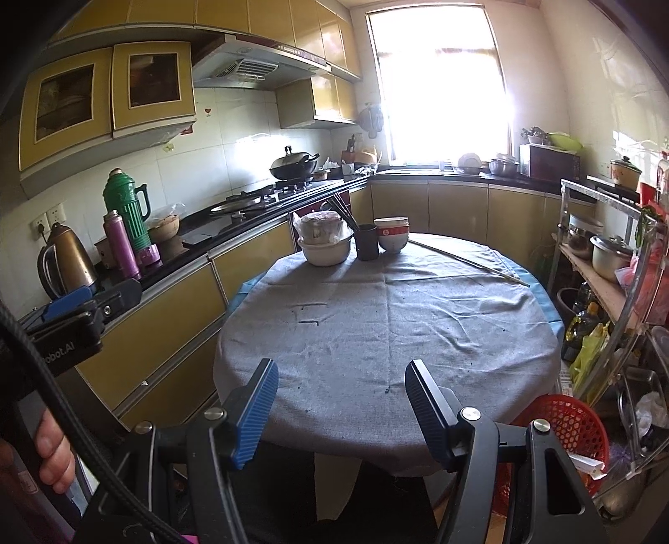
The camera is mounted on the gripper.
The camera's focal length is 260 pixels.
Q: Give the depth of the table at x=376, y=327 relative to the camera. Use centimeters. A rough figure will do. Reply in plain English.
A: 53 cm or so.
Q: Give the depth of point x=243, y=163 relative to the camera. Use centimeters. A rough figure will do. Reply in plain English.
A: 141 cm or so.
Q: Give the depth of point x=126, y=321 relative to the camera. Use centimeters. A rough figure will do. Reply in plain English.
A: 51 cm or so.
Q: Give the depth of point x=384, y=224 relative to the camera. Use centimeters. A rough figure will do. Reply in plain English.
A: 80 cm or so.
